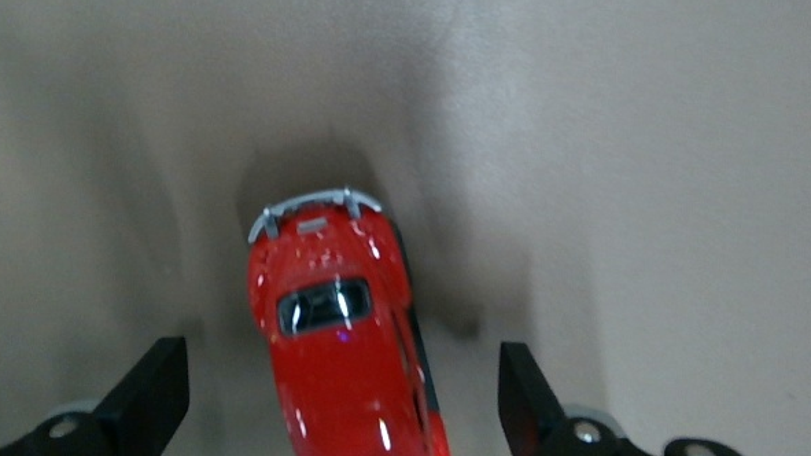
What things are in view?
A toy car and two gripper fingers on a pale surface
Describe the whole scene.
A shiny red toy car with a silver bumper sits on a plain, pale grey surface, partly cut off by the bottom edge of the photo. Black gripper fingers reach in from the lower left and lower right, on either side of the car. Soft shadows fall across the surface around it.
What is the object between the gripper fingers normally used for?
Playing with, or displaying as a model
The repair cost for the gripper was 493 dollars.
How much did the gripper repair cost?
493 dollars
